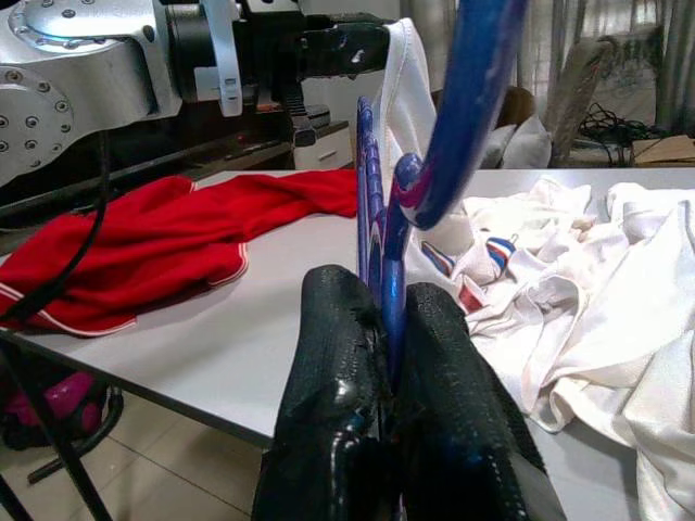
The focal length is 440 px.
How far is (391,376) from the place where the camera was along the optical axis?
0.245ft

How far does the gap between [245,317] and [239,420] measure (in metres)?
0.152

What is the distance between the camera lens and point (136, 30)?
21.1 centimetres

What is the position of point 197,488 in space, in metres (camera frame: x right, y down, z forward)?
(-0.369, 0.548, 1.061)

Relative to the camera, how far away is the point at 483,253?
370 millimetres

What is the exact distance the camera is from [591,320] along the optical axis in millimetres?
282

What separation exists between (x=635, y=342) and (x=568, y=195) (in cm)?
44.4

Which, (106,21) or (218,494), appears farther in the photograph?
(218,494)

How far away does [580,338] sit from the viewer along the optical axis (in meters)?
0.275

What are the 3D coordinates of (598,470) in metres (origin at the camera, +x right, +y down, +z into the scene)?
(0.135, 0.113, 0.240)

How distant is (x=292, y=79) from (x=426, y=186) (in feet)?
0.692

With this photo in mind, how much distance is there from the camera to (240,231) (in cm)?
67.2

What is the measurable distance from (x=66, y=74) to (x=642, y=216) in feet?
1.335

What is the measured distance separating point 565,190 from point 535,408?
1.619 ft

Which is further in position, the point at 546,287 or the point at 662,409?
the point at 546,287

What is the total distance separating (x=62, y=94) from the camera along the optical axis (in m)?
0.210

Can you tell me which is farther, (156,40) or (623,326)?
(623,326)

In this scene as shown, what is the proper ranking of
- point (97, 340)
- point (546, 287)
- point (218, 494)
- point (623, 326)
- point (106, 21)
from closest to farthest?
point (106, 21) < point (623, 326) < point (546, 287) < point (97, 340) < point (218, 494)

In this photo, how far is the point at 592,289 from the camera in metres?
0.324

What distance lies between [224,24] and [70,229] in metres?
0.371

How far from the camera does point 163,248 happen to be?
55.6 cm

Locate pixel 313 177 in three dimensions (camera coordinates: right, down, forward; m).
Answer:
(-0.065, -0.148, 0.778)

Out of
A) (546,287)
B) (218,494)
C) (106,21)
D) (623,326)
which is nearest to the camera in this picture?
(106,21)
